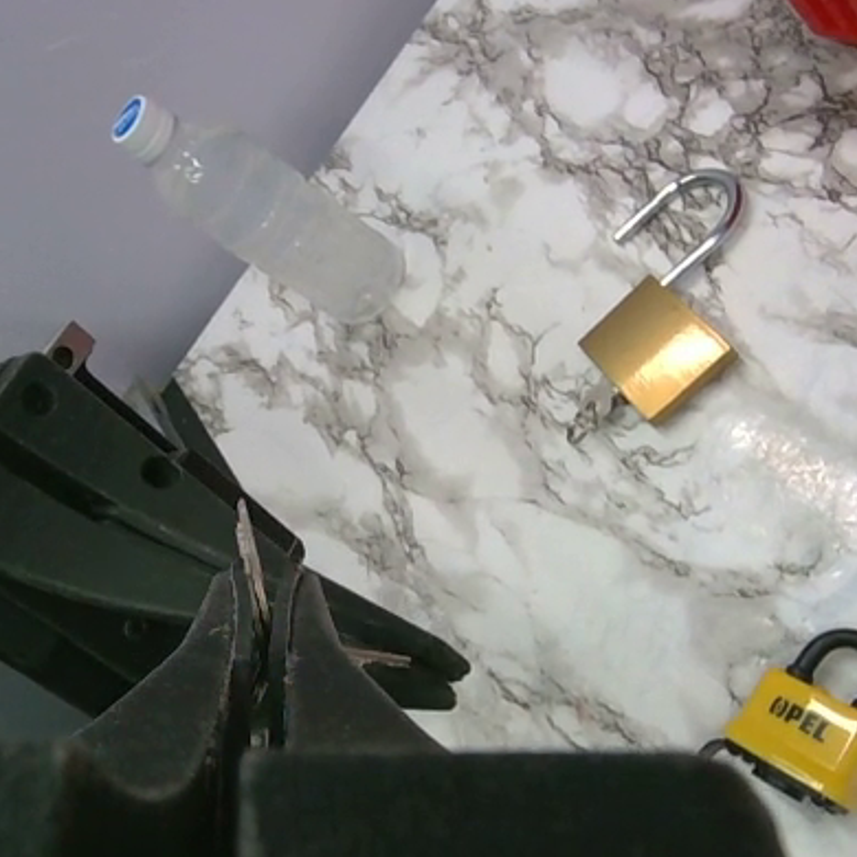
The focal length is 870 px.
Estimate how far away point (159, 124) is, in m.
0.47
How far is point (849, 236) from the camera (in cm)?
38.7
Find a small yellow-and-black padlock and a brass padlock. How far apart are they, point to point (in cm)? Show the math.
Small yellow-and-black padlock: at (809, 743), depth ≈ 31.2 cm
Brass padlock: at (658, 352), depth ≈ 42.1 cm
Offset in the image plane ≈ 15.9 cm
Depth offset = 42.1 - 31.2 = 10.9 cm
Straight-line distance = √(offset in the image plane² + depth offset²) = √(15.9² + 10.9²) = 19.3 cm
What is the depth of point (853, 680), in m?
0.33
